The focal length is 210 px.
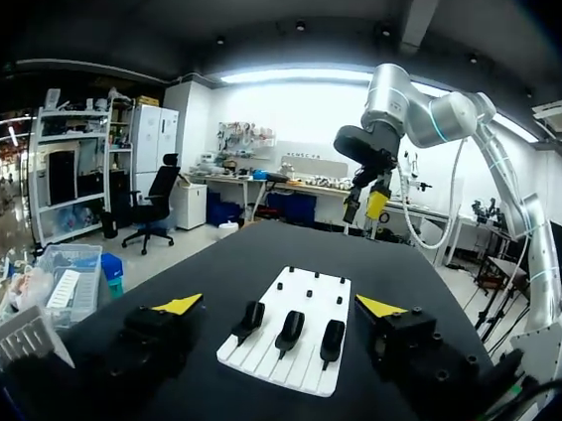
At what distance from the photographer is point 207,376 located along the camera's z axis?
0.186 metres

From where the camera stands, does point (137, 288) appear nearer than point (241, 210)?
Yes

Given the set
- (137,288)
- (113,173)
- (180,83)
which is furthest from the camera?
(180,83)

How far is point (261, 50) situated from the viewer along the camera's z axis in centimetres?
269.6

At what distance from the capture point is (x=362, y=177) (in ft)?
1.213

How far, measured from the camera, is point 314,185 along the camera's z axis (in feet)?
9.357

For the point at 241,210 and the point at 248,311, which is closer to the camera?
the point at 248,311

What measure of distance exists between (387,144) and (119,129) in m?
3.664

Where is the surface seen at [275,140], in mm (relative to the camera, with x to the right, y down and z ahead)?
(-91, -1165, 3353)

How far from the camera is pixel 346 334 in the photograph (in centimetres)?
28.5

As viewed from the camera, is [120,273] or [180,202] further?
[180,202]

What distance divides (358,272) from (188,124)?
375.3 cm

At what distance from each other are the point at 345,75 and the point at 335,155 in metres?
1.265

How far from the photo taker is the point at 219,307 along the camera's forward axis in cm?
33.1

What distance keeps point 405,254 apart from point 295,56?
3.222 meters

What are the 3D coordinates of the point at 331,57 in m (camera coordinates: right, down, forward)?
(0.734, -2.293, 2.439)

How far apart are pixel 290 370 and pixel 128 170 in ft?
11.108

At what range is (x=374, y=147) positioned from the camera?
307 mm

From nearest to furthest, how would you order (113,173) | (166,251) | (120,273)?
(120,273) < (166,251) < (113,173)

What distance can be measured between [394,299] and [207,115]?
4.247m

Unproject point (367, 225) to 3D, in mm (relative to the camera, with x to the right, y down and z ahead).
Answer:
(1213, 206, 2749)

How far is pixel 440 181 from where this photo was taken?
2522 mm

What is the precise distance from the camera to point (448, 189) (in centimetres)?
248.6
